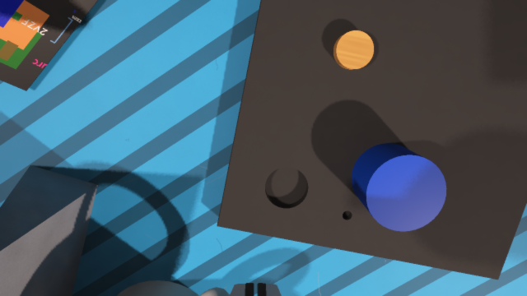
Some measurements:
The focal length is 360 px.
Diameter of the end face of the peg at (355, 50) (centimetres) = 2
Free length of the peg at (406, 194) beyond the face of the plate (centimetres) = 3
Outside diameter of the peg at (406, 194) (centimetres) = 4
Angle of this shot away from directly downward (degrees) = 12
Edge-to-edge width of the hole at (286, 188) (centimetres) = 2
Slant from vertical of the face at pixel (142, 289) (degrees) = 0
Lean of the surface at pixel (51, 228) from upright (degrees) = 0
